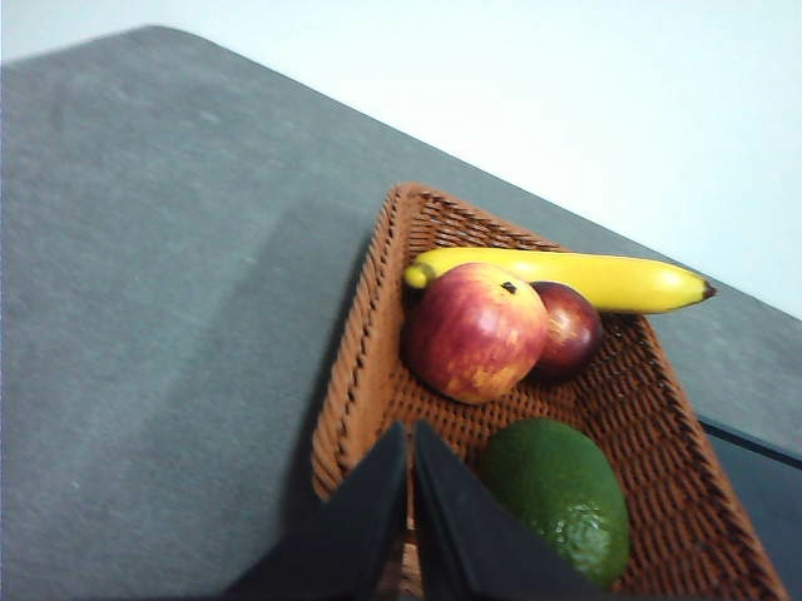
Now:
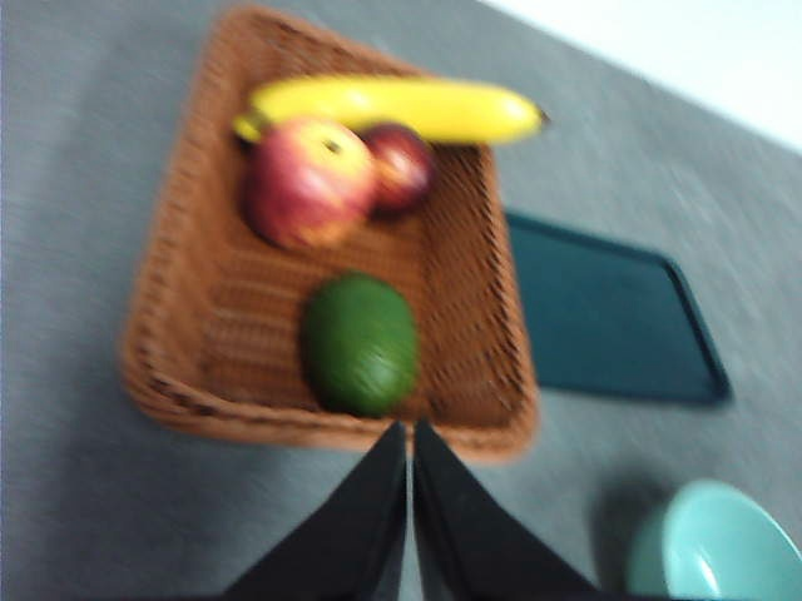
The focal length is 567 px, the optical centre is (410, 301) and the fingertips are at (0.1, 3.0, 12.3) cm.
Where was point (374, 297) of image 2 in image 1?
[571, 438]
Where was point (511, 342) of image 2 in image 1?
[731, 522]
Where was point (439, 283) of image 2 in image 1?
[611, 456]
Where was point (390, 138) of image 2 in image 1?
[555, 293]
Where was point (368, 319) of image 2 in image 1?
[569, 463]
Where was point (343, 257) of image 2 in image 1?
[502, 417]
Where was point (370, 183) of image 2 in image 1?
[544, 328]
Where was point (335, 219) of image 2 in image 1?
[510, 361]
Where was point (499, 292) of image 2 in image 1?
[698, 462]
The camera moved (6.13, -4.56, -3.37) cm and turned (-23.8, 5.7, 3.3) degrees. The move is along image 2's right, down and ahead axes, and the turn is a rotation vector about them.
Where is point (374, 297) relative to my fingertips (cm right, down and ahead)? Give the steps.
In image 1: (571, 438)
Lens distortion: small
Without the rotation = (571, 438) rotated by (23.8, -5.7, -3.3) degrees = (510, 191)
Parallax in x = 510 − 374 = 136 px
Pixels from centre = 510 − 410 = 100 px
Depth = (focal length × move right − pixels from centre × move ahead) ÷ parallax = (567 × 6.13 − 100 × (-3.37)) ÷ 136 = (3475.71 − (-337)) ÷ 136 = 3812.71 ÷ 136 = 28.0 cm
Right of the camera = (x − centre x) × depth ÷ focal length = (374 − 410) × 28.0 ÷ 567 = -1.8 cm
Down from the camera = (y − centre y) × depth ÷ focal length = (297 − 301) × 28.0 ÷ 567 = -0.2 cm
From the fingertips = (right, down, depth) − fingertips = (-1.8, -0.2, 28.0) − (0.1, 3.0, 12.3) = (-1.9, -3.2, 15.7) cm
Between the fingers? no
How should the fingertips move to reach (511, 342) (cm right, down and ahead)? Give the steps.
In image 1: (731, 522)
Lens distortion: small
Without the rotation = (731, 522) rotated by (23.8, -5.7, -3.3) degrees = (648, 257)
Parallax in x = 648 − 511 = 137 px
Pixels from centre = 648 − 410 = 238 px
Depth = (focal length × move right − pixels from centre × move ahead) ÷ parallax = (567 × 6.13 − 238 × (-3.37)) ÷ 137 = (3475.71 − (-802.06)) ÷ 137 = 4277.77 ÷ 137 = 31.2 cm
Right of the camera = (x − centre x) × depth ÷ focal length = (511 − 410) × 31.2 ÷ 567 = 5.6 cm
Down from the camera = (y − centre y) × depth ÷ focal length = (342 − 301) × 31.2 ÷ 567 = 2.3 cm
From the fingertips = (right, down, depth) − fingertips = (5.6, 2.3, 31.2) − (0.1, 3.0, 12.3) = (5.5, -0.7, 18.9) cm
Between the fingers? no
